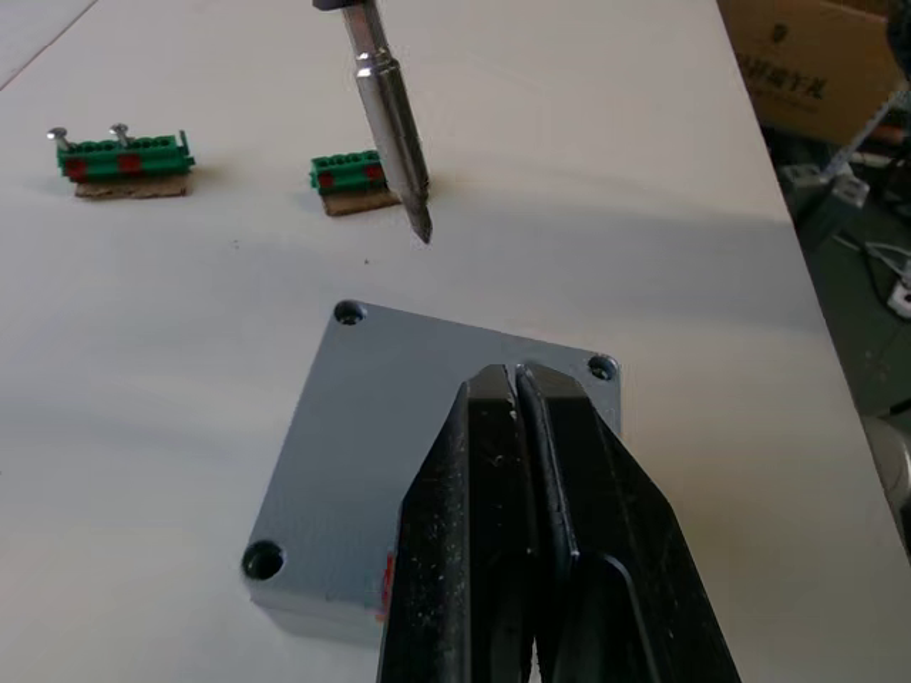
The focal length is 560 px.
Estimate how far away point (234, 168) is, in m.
0.247
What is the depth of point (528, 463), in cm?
6.9
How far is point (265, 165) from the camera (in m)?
0.251
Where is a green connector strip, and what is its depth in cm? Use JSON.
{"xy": [356, 171], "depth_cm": 23.5}
